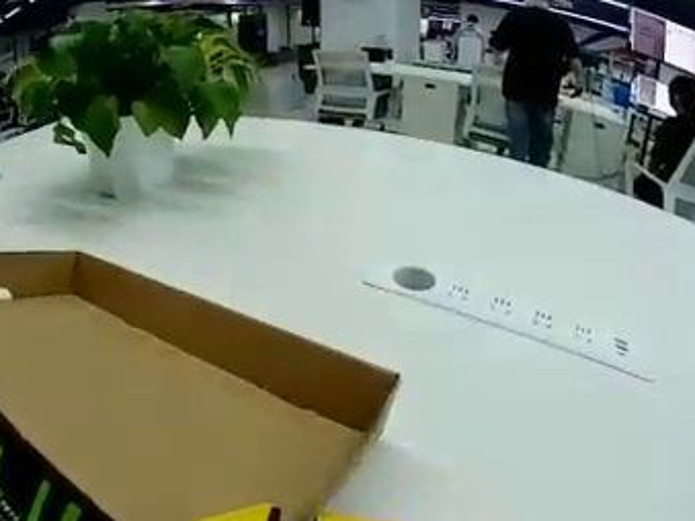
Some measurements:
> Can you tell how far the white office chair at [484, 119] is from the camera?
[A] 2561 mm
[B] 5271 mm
A
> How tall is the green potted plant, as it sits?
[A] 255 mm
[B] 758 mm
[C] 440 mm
A
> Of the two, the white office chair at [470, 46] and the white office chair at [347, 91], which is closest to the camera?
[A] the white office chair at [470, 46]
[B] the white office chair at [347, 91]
B
